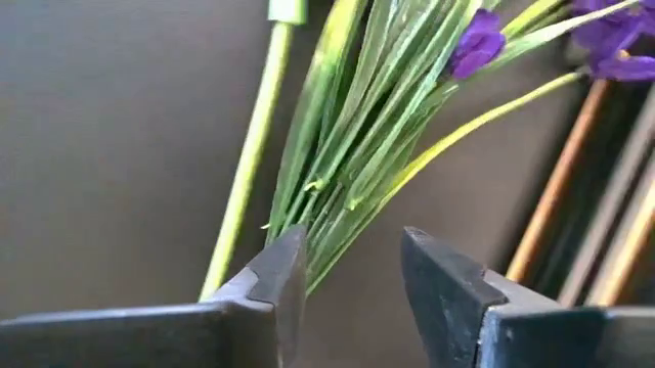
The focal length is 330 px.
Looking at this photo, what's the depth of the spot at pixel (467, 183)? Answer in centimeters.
13.1 centimeters.

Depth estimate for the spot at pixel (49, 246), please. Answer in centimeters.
11.1 centimeters.

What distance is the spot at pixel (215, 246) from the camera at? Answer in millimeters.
121 millimeters.

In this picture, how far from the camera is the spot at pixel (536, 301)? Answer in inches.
2.5 inches.

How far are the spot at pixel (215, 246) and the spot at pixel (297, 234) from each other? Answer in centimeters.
4.2 centimeters.

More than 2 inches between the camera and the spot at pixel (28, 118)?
Yes.

